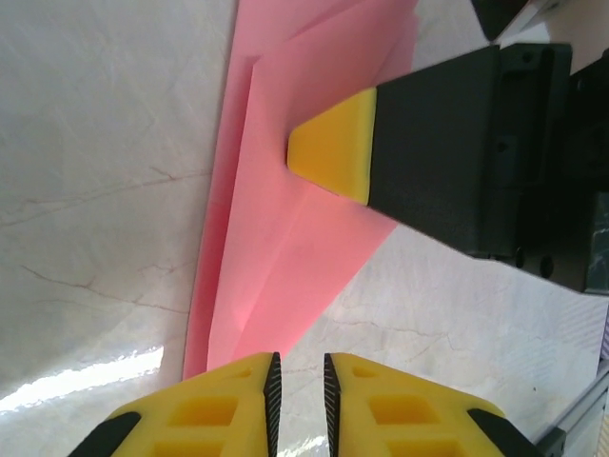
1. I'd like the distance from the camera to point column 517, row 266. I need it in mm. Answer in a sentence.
The distance between the lens and point column 517, row 266 is 115 millimeters.
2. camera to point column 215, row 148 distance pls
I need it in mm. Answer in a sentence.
The image puts point column 215, row 148 at a depth of 123 millimeters.
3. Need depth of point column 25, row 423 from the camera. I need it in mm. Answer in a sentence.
The estimated depth of point column 25, row 423 from the camera is 101 millimeters.
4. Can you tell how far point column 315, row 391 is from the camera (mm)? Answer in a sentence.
The range from the camera to point column 315, row 391 is 169 millimeters.
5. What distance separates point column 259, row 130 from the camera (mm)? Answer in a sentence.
From the viewpoint of this photo, point column 259, row 130 is 132 millimeters away.
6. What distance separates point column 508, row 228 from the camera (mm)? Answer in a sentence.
Point column 508, row 228 lies at roughly 108 millimeters from the camera.
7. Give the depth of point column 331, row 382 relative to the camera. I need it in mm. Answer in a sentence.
The estimated depth of point column 331, row 382 from the camera is 78 millimeters.
